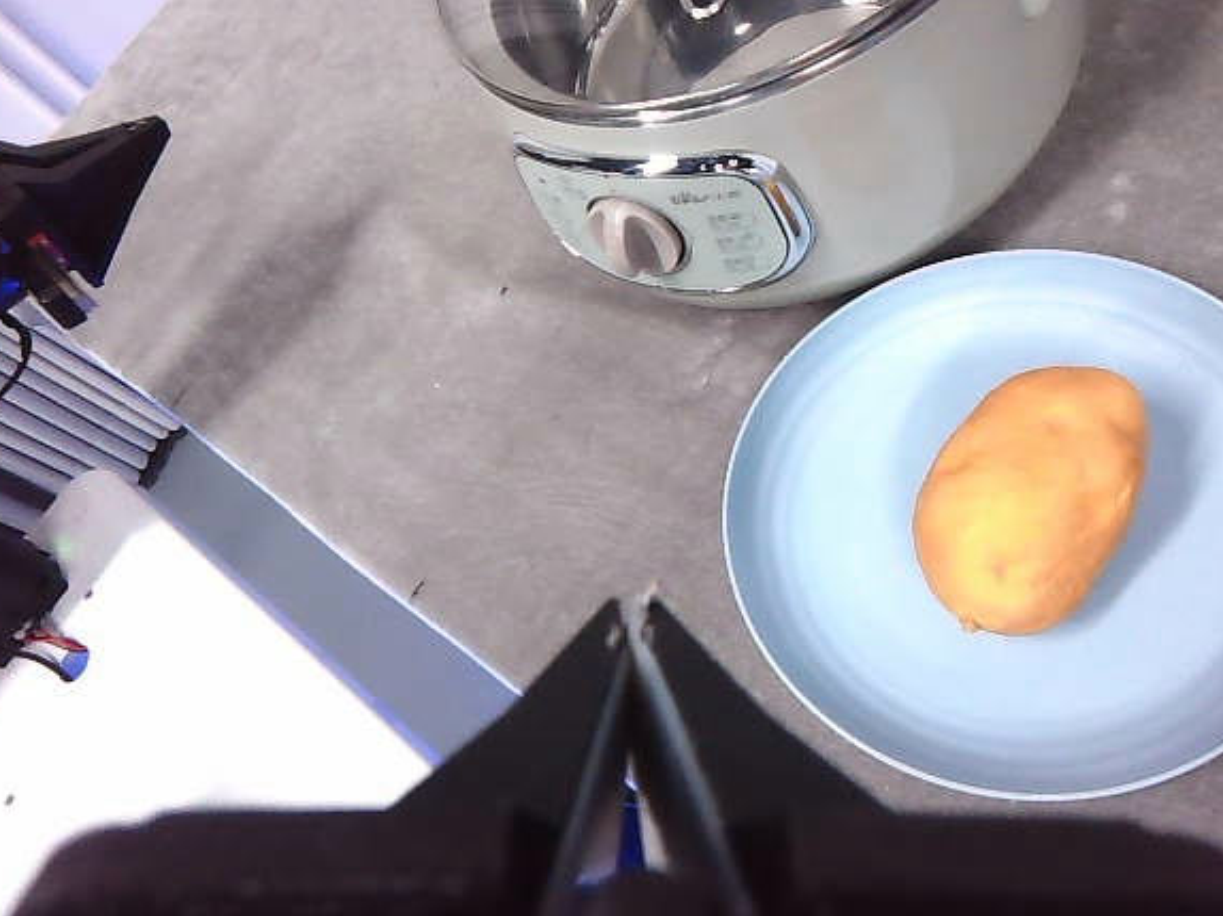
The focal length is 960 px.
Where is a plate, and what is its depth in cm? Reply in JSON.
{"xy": [1100, 706], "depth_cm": 31.1}
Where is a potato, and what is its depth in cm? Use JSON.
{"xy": [1030, 493], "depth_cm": 29.3}
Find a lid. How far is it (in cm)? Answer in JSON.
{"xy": [580, 24], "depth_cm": 44.7}
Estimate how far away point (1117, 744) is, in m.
0.302
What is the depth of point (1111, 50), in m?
0.421
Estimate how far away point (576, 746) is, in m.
0.089
